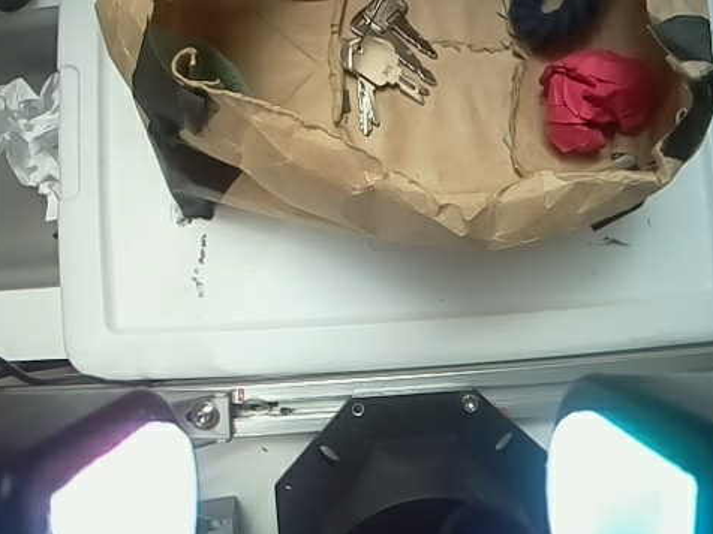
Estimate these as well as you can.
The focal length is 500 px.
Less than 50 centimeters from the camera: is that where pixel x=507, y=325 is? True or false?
true
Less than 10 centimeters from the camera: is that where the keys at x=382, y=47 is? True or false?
false
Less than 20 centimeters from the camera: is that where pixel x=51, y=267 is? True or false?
false
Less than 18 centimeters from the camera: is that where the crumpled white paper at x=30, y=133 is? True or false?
false
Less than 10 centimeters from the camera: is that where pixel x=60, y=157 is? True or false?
false
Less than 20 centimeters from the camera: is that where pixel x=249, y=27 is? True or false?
false
